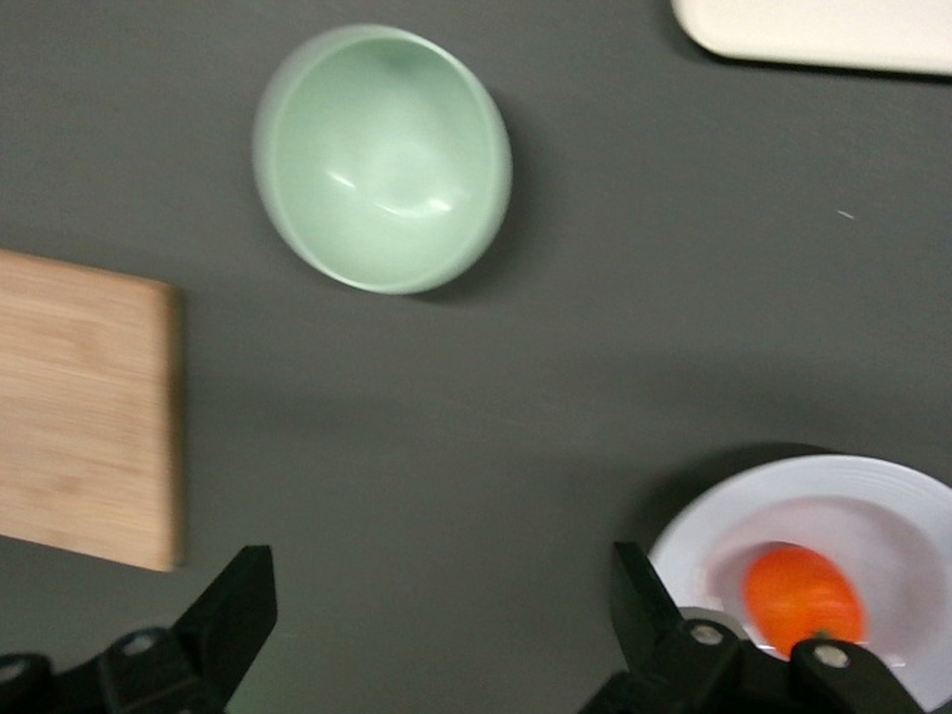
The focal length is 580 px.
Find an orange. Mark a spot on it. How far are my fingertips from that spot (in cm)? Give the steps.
Where the fingertips would meet: pixel (444, 581), depth ≈ 16.4 cm
Orange: pixel (802, 595), depth ≈ 36.3 cm
Ahead = object depth − fingertip depth = 36.3 − 16.4 = 19.9 cm
Right of the fingertips ≈ 21.5 cm
Down from the fingertips ≈ 8.6 cm
Distance = √(ahead² + right² + down²) = √(19.9² + 21.5² + 8.6²) = 30.5 cm
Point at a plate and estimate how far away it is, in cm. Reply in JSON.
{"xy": [833, 484], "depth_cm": 36.1}
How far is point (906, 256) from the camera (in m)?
0.341
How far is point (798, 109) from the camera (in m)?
0.325
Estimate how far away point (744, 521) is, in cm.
38.6
